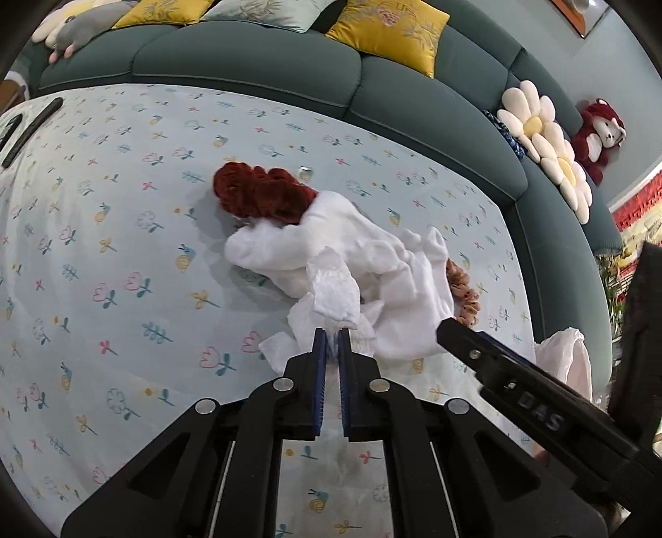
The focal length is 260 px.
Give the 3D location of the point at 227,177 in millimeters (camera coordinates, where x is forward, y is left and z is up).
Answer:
(164, 75, 65)

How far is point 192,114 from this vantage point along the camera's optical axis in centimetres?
22.3

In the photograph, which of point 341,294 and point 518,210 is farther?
point 518,210

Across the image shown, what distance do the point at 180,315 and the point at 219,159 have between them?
148 mm

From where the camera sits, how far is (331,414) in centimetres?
15.0

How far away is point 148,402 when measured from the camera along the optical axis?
0.112m

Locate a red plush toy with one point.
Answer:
(597,137)

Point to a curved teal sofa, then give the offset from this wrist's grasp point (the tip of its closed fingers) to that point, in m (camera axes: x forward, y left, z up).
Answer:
(257, 57), offset (0.342, 0.195, 0.585)

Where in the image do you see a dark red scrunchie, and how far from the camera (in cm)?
(260, 196), 15.9 cm

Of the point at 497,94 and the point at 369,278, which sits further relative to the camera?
the point at 497,94

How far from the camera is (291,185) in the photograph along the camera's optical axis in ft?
0.532

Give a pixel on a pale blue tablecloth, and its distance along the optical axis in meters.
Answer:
(123,231), 0.148 meters

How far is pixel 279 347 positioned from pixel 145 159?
21.2 cm

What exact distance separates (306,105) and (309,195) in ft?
1.836

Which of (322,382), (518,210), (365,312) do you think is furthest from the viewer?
(518,210)

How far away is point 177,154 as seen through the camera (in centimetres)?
19.4

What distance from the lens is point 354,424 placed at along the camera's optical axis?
6.4 centimetres

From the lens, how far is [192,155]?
199 mm

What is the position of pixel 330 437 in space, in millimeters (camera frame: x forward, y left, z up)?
(143, 1, -112)

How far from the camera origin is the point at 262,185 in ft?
0.520

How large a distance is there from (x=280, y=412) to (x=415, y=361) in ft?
0.484
